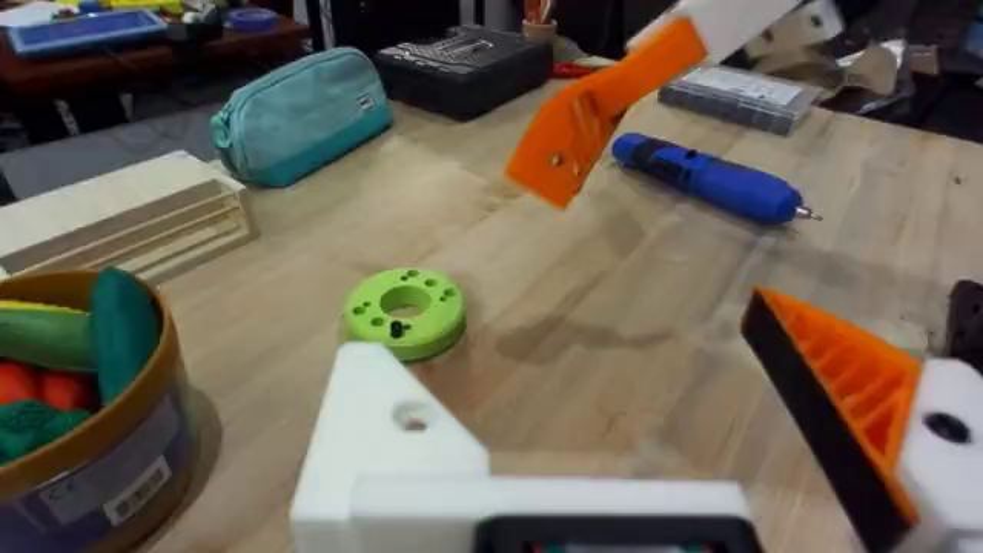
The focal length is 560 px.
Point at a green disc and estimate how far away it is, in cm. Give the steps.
Position in the image: (404, 306)
Edge pixels: (344, 314), (464, 314)
Span in pixels = 464 - 344 = 120 px
Actual span ≈ 8.6 cm
Depth = focal length · actual span / span in pixels = 560 · 8.6 / 120 = 40.1 cm
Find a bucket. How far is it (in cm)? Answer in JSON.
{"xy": [94, 490], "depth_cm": 23.9}
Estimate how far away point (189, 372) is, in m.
0.379
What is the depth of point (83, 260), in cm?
42.1
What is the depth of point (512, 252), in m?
0.504
